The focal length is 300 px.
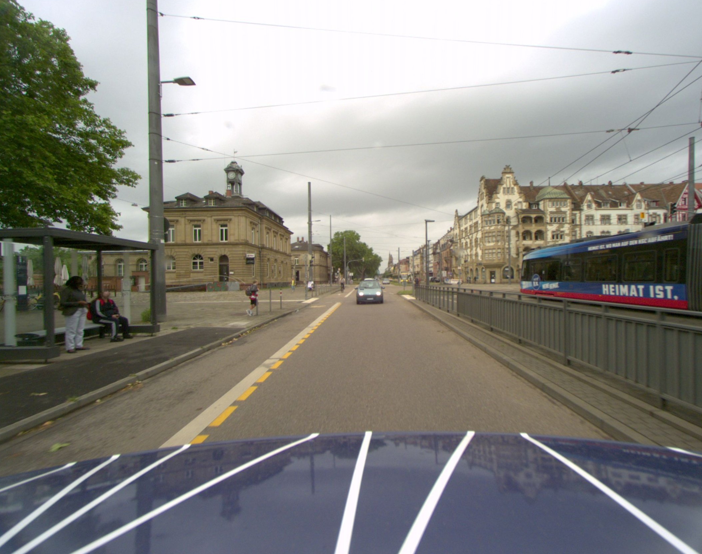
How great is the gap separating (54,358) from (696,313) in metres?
17.1

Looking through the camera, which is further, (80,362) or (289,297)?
(289,297)

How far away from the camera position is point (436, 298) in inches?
522

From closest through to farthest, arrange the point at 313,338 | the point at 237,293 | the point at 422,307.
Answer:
the point at 313,338, the point at 422,307, the point at 237,293

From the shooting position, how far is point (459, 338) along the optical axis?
748 centimetres

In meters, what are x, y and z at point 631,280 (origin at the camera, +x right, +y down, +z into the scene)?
(11.54, 0.14, 11.71)

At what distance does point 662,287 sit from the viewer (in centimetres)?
1035

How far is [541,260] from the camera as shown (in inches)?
732

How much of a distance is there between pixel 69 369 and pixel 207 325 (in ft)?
17.2

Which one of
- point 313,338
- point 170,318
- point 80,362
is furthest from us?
point 170,318

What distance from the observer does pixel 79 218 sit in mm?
21265

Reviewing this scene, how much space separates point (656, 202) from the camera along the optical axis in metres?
61.3

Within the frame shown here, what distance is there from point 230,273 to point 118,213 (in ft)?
54.9

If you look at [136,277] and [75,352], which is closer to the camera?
[75,352]

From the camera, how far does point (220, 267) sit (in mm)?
38564

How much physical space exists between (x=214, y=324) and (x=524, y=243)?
65.2 metres

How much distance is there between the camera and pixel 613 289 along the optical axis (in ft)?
41.5

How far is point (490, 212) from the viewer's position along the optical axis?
2519 inches

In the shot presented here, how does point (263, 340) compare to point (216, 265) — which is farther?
point (216, 265)

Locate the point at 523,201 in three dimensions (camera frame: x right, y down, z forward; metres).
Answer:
(37.07, -16.08, 62.93)

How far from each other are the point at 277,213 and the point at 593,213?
6510 cm

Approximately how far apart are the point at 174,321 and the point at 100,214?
11.8 meters

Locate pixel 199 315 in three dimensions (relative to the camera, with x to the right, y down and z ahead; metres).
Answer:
(-6.88, 1.79, 14.35)
